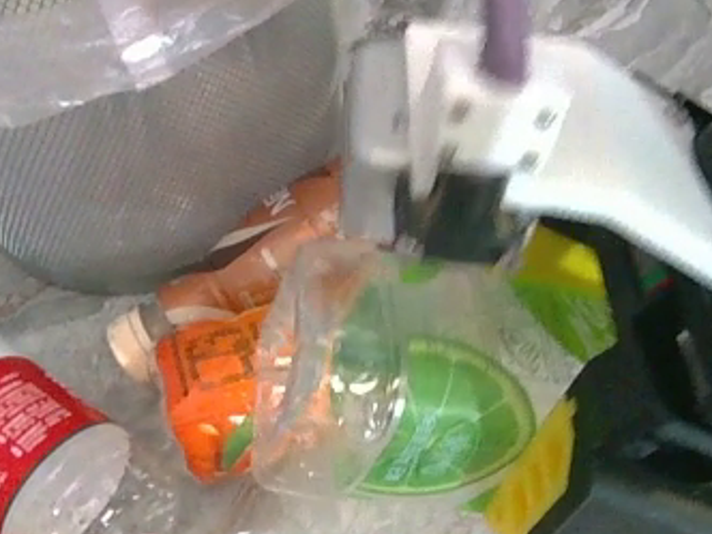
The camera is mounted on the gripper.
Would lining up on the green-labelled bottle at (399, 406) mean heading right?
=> Yes.
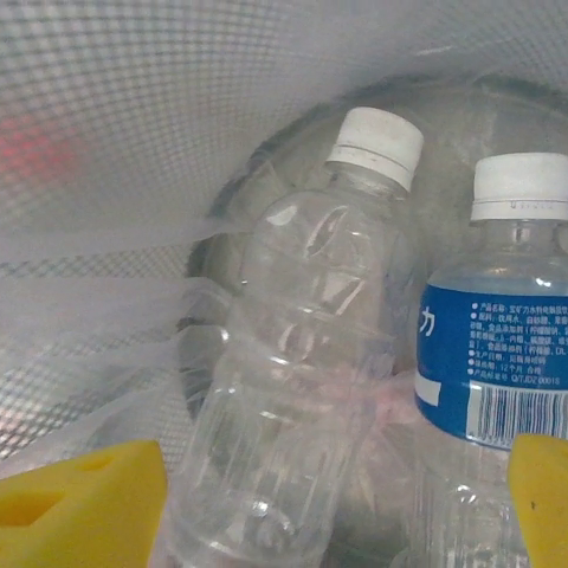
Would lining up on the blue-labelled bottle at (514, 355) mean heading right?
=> Yes.
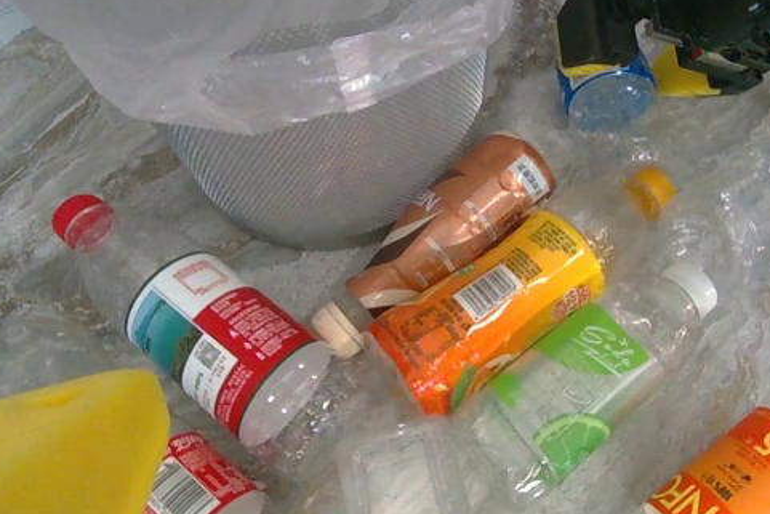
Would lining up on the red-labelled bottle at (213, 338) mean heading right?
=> No.
